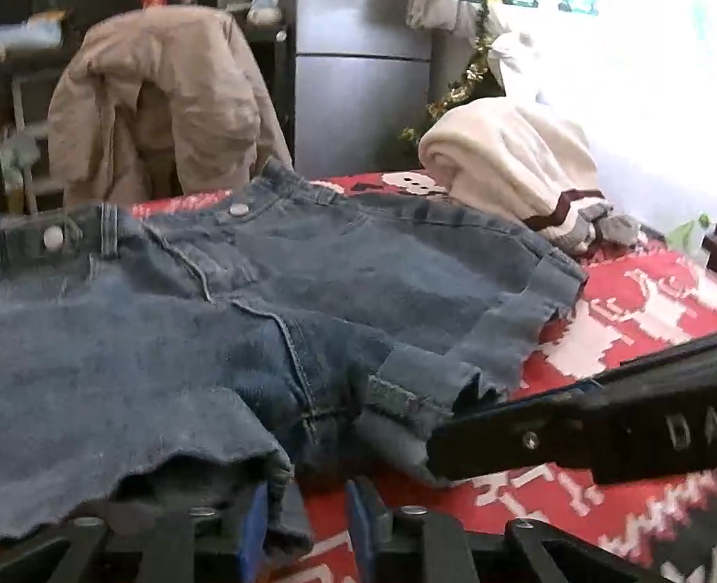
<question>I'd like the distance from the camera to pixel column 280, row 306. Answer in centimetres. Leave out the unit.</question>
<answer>28.9</answer>
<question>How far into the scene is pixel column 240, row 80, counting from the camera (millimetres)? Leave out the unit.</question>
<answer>1021</answer>
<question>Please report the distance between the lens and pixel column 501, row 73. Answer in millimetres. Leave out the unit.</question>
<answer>1396</answer>
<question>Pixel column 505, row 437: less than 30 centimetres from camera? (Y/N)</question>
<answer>Y</answer>
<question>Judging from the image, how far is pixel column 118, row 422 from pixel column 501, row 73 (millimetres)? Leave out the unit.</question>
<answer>1494</answer>
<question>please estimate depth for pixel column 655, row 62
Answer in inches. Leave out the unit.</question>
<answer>38.6</answer>
